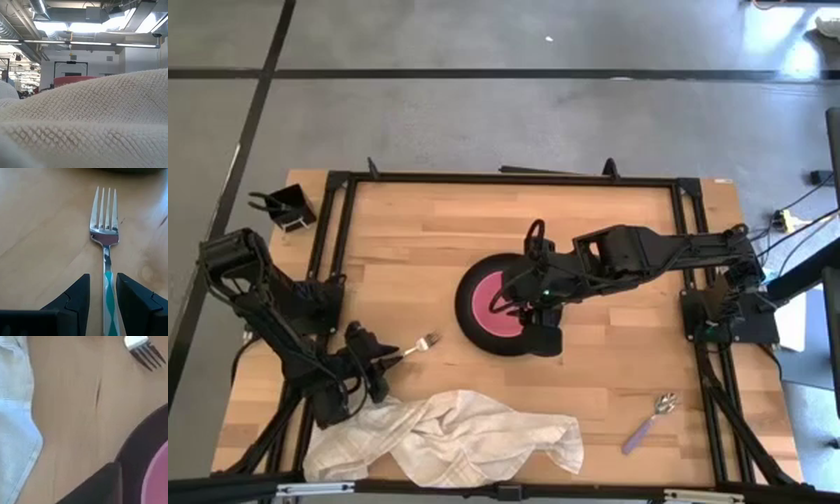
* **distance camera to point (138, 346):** 433 mm
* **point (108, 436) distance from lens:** 410 mm
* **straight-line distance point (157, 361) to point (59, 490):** 186 mm
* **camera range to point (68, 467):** 408 mm
